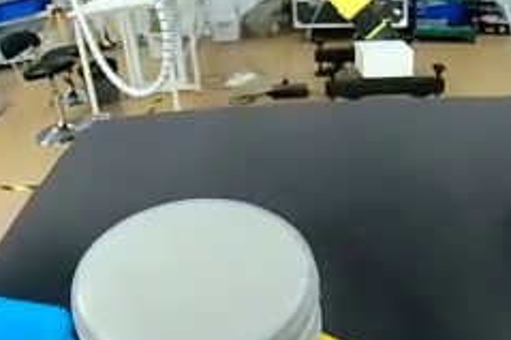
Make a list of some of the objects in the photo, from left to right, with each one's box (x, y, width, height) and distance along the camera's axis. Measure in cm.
white box: [210, 17, 32, 26], 383.2 cm
white box: [355, 41, 60, 38], 231.7 cm

